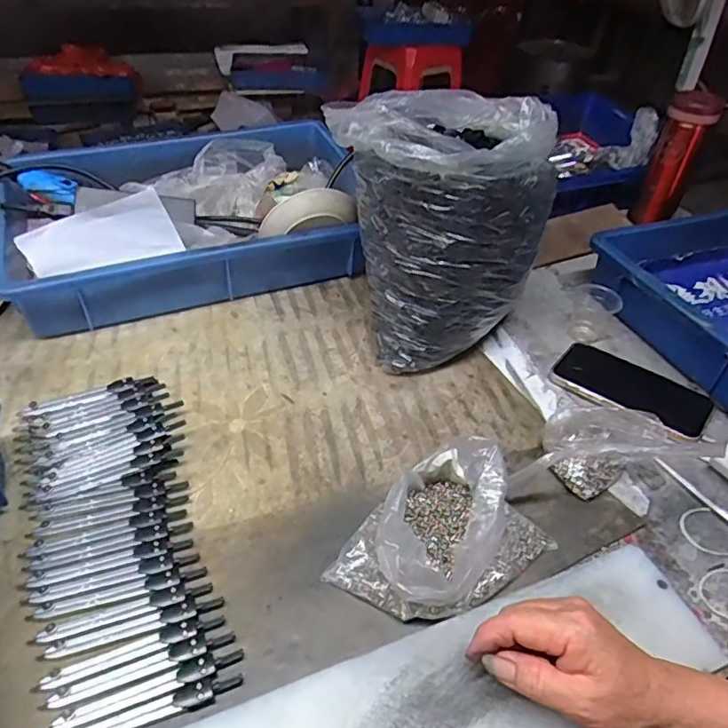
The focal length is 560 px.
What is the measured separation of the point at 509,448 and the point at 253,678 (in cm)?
28.1

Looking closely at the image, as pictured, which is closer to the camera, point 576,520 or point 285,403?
point 576,520

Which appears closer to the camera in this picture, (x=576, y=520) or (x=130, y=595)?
(x=130, y=595)

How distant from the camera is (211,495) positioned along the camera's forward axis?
0.46m

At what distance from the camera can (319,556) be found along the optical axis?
42.4cm

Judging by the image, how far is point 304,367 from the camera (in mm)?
571

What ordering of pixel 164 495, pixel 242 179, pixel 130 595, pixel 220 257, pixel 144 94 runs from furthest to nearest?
pixel 144 94 > pixel 242 179 > pixel 220 257 > pixel 164 495 > pixel 130 595

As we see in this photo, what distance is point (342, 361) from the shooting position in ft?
1.91

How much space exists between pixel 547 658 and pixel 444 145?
0.36 meters

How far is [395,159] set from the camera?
17.19 inches

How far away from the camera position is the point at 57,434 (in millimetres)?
482

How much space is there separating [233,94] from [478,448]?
2.09 m

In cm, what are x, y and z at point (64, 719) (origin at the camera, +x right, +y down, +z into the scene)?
(-17.8, 21.2, 33.2)

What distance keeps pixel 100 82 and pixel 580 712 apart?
230.6 centimetres

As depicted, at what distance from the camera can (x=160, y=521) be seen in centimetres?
42.8

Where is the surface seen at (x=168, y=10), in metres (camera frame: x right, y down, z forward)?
(-0.609, -1.101, 1.735)

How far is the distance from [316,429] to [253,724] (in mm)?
239

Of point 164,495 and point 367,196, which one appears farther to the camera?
point 367,196

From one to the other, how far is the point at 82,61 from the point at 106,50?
0.11 metres

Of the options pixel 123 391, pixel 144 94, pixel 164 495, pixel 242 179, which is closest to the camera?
pixel 164 495

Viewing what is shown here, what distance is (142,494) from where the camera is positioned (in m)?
0.44

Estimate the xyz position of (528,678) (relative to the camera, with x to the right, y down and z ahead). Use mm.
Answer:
(93, 178, 316)

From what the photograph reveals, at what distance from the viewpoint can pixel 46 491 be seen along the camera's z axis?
0.44 m
